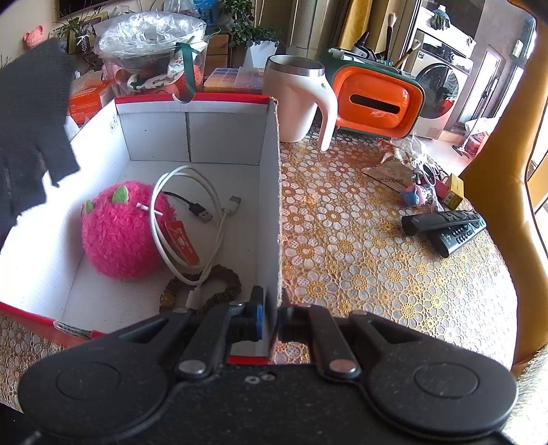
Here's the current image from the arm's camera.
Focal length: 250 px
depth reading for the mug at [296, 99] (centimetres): 33.1
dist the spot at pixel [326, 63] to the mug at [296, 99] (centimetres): 12.7
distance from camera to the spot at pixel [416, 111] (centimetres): 37.9
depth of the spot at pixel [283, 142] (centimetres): 40.4
